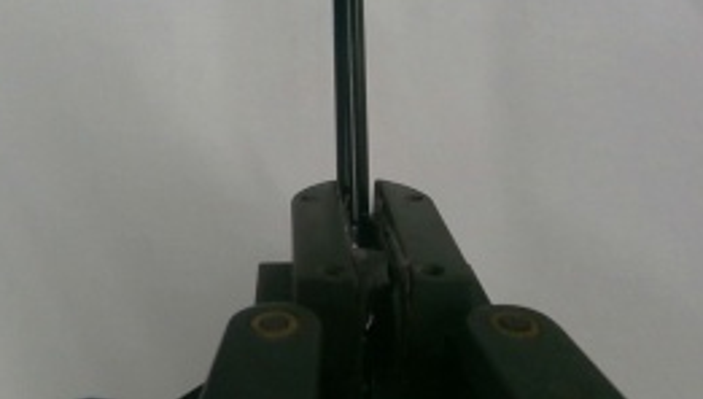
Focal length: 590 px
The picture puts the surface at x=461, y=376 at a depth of 8 centimetres.
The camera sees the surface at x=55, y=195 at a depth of 18 centimetres.
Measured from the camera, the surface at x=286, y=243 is 17 centimetres away.
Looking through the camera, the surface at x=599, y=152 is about 17 centimetres away.
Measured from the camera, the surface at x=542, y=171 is 17 centimetres away.
